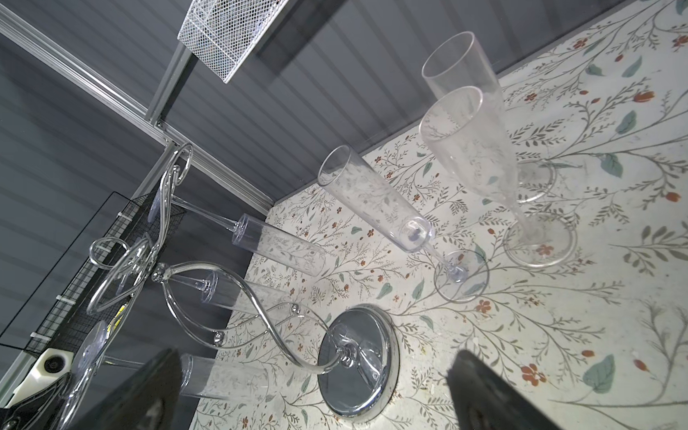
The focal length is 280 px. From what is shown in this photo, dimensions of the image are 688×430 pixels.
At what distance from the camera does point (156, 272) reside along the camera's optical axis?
25.9 centimetres

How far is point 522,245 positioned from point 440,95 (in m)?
0.198

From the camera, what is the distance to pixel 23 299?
1.712 feet

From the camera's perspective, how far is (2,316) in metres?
0.496

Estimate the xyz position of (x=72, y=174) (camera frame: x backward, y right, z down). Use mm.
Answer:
(-632, -695, -97)

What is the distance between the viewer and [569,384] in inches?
10.81

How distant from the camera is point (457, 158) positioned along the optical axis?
243 millimetres

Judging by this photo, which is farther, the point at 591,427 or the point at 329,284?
the point at 329,284

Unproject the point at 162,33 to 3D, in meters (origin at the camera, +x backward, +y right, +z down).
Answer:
(-0.583, -0.418, -0.391)

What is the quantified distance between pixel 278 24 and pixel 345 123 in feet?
0.851

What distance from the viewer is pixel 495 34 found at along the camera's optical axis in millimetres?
513

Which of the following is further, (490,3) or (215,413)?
(215,413)

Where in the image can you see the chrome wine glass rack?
(358, 360)

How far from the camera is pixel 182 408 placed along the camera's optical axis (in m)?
0.688

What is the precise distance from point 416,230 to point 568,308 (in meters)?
0.161

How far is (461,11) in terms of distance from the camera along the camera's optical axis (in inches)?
19.33

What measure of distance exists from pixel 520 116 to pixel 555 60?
0.099 metres

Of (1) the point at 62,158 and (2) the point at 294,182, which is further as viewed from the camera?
(2) the point at 294,182
